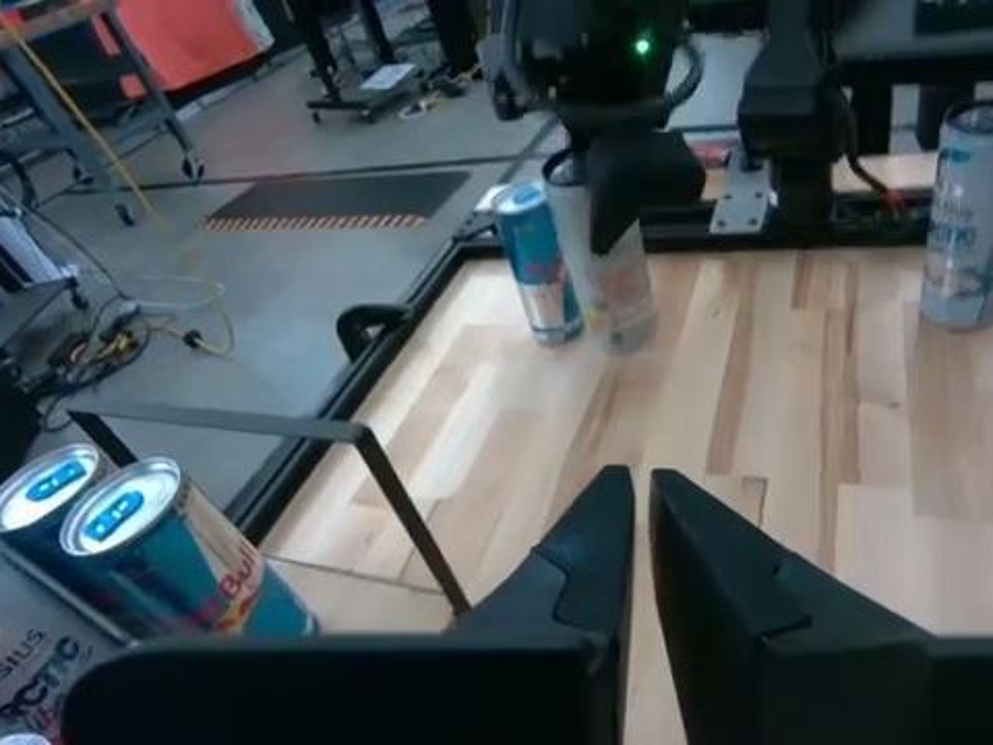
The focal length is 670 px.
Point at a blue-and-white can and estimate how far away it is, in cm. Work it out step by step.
Pixel: (524, 218)
Edges: (515, 187), (560, 342)
Size in pixels = √((560 - 515)² + (342 - 187)²) = 161 px
True size ≈ 13.8 cm
Distance from the camera = focal length × true size / size in pixels = 670 × 13.8 / 161 = 57.4 cm
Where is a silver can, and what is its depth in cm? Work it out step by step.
Pixel: (617, 321)
Edges: (565, 262), (640, 240)
Size in pixels = √((640 - 565)² + (262 - 240)²) = 78 px
True size ≈ 6.3 cm
Distance from the camera = focal length × true size / size in pixels = 670 × 6.3 / 78 = 54.1 cm
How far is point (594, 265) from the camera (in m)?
0.524
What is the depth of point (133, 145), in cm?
427.4
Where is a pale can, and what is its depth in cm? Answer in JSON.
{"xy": [5, 644], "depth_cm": 27.6}
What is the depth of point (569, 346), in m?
0.599
